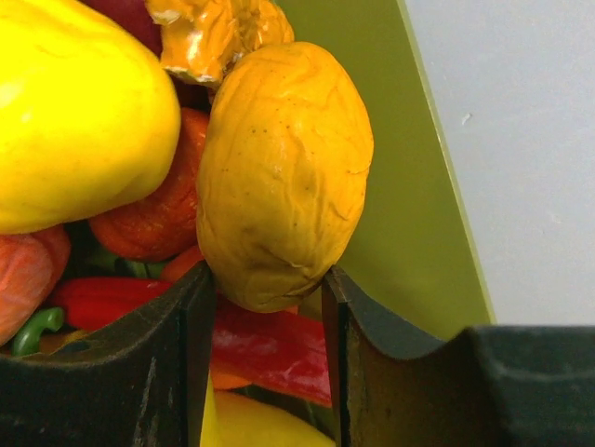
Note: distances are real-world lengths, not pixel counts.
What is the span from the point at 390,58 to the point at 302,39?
0.129 feet

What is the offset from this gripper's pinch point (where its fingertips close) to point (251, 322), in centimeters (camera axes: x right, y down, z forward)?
(-0.7, 1.9, 0.1)

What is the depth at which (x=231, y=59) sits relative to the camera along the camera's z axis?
12.9 centimetres

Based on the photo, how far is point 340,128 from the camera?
11.5cm

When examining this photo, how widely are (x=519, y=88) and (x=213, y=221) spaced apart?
16.2 centimetres

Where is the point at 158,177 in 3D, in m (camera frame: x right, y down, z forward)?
(-0.043, -0.014, 0.124)

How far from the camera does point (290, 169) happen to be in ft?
0.351

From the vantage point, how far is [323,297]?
14.0 centimetres

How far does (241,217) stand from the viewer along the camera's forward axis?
115 millimetres

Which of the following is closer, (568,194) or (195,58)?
(195,58)

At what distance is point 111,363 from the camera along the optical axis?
0.194 feet

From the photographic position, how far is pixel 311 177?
0.109 metres

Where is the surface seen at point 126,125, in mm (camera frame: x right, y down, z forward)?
(-44, -25, 103)

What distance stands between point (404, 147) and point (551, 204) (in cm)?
11.2

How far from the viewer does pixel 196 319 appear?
0.111 m

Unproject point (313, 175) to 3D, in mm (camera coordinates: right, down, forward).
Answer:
(4, -13, 109)

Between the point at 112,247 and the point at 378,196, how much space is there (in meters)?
0.112

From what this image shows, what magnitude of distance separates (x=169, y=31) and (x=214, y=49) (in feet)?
0.044

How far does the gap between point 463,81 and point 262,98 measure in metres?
0.133

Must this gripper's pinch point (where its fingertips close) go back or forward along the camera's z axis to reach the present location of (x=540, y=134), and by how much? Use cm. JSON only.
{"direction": "forward", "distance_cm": 5.1}

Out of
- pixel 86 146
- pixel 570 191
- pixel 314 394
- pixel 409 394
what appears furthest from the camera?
pixel 570 191

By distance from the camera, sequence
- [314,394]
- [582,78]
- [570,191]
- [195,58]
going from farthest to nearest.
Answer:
[570,191]
[582,78]
[314,394]
[195,58]

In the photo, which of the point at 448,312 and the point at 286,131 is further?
the point at 448,312

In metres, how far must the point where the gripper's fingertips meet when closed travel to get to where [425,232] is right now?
0.064

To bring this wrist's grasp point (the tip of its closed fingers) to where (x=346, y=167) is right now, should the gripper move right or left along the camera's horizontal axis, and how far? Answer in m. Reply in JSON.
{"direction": "right", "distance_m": 0.024}

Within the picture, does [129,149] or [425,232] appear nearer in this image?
[129,149]

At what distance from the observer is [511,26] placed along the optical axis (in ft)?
0.587
